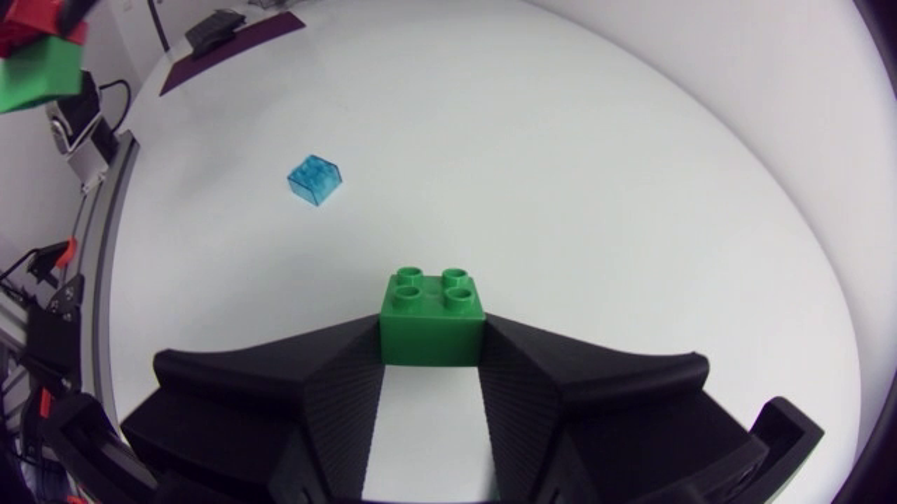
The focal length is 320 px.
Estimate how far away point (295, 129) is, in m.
0.306
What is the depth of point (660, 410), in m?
0.034
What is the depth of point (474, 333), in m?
0.098
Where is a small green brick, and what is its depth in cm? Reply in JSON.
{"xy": [436, 315], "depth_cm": 9.7}
